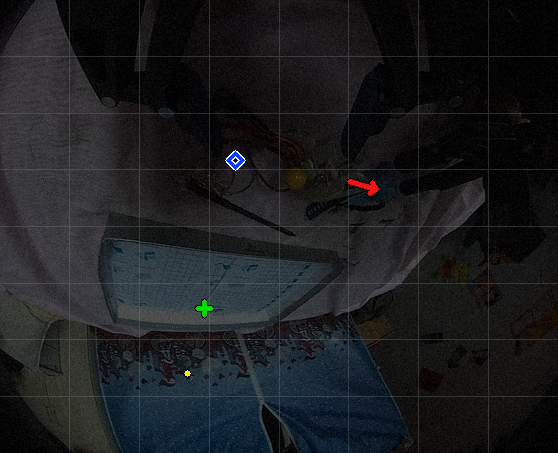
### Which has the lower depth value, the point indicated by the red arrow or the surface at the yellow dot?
The point indicated by the red arrow.

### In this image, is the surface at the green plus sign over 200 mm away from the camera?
Yes.

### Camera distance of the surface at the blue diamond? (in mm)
169 mm.

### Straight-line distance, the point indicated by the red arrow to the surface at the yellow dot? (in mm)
1003 mm.

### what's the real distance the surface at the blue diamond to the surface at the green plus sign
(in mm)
299 mm.

